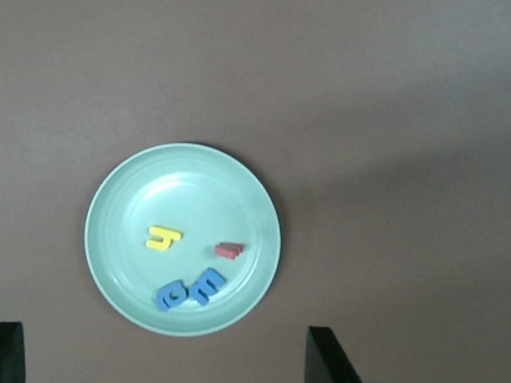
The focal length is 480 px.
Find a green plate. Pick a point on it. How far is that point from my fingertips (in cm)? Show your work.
Where the fingertips would meet: at (166, 350), depth ≈ 16.4 cm
Green plate: at (191, 189), depth ≈ 50.2 cm
Forward = object depth - fingertip depth = 50.2 - 16.4 = 33.8 cm
Right of the fingertips ≈ 0.4 cm
Down from the fingertips ≈ -4.1 cm
Distance = √(forward² + right² + down²) = √(33.8² + 0.4² + (-4.1)²) = 34.1 cm
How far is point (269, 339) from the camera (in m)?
0.517
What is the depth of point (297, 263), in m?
0.507
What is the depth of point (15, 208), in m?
0.522
